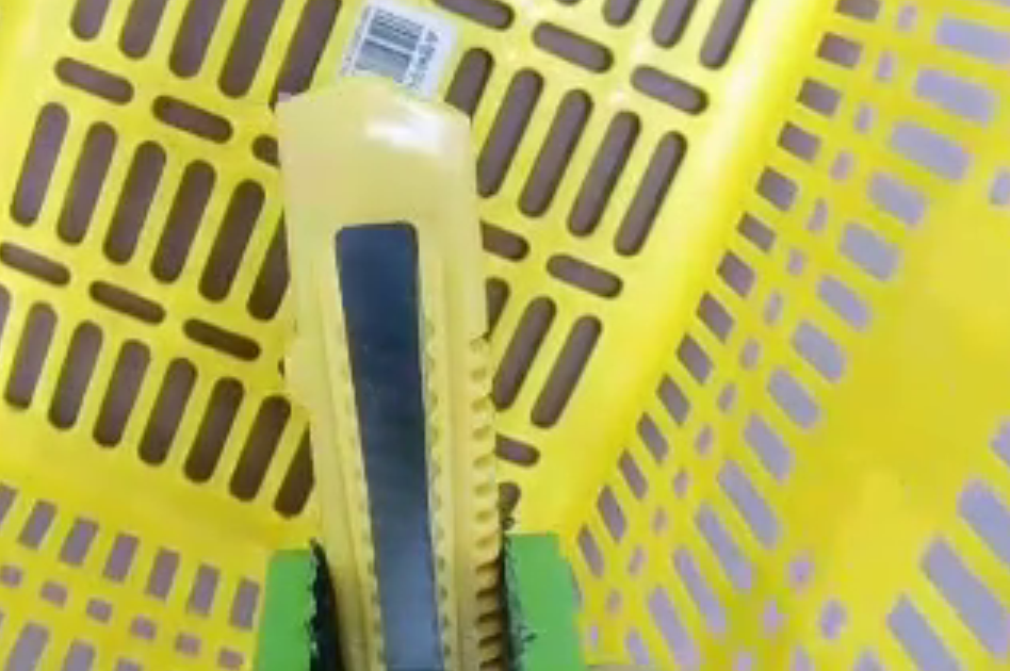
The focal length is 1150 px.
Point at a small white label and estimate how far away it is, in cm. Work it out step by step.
Location: (401, 46)
Opposite edges: (357, 30), (447, 63)
Span in pixels = √((447 - 357)² + (63 - 30)²) = 96 px
True span ≈ 2.4 cm
Distance from the camera = focal length · true span / span in pixels = 1150 · 2.4 / 96 = 28.8 cm
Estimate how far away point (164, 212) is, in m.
0.303
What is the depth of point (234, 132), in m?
0.296
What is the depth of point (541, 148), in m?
0.295
